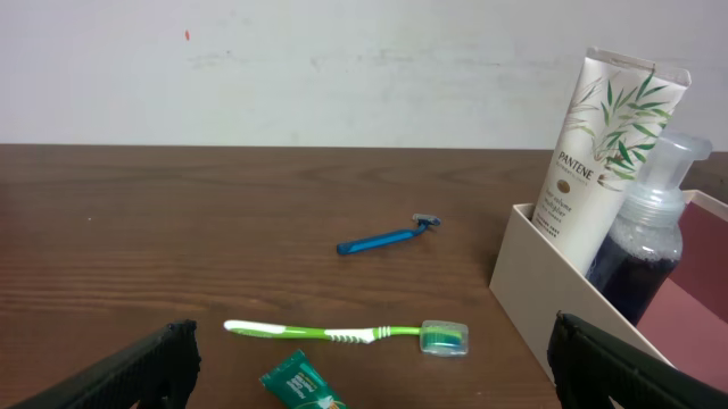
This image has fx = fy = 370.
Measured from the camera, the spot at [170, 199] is 462 millimetres away.
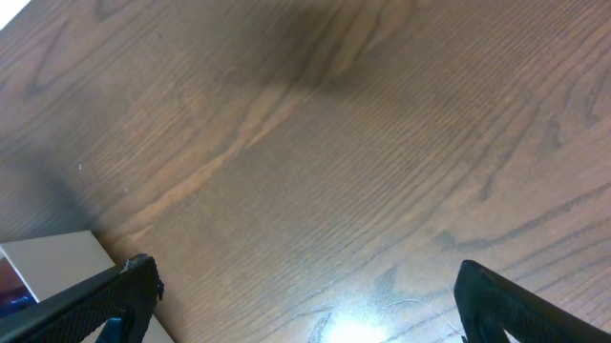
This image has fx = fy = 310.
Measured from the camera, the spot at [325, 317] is 300 millimetres away.
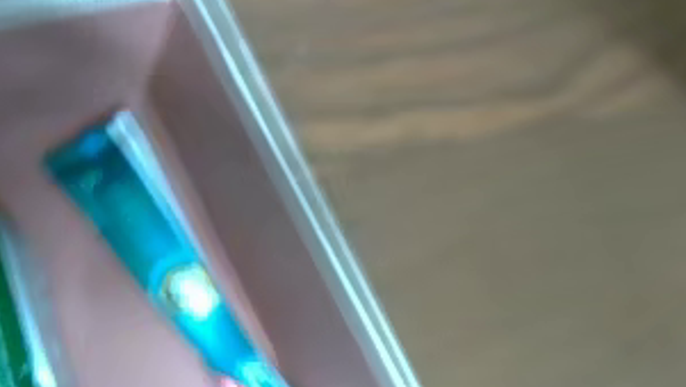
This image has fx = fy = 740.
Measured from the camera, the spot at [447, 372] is 308 millimetres away.
